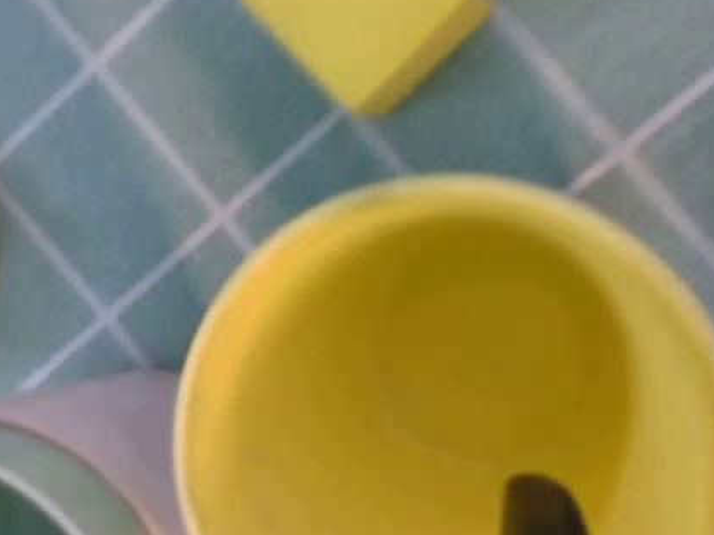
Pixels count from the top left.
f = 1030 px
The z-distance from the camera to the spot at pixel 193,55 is 24.4 centimetres.
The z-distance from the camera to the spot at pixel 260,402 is 18.8 centimetres.
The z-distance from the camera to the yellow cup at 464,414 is 23.3 centimetres.
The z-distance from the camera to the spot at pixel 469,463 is 23.1 centimetres.
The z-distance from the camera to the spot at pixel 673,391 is 18.4 centimetres.
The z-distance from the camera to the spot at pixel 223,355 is 17.3 centimetres.
